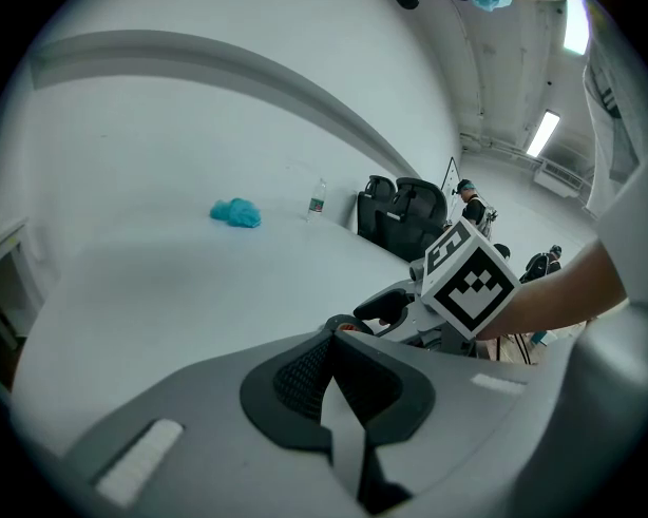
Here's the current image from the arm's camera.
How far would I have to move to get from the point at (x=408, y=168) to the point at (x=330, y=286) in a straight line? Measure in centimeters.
189.4cm.
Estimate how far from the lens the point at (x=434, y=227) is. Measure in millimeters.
503mm.
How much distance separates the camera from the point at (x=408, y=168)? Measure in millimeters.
1538mm.
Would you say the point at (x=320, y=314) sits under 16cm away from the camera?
No.
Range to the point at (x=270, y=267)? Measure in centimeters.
32.8cm.
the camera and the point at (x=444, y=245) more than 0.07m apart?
Yes.
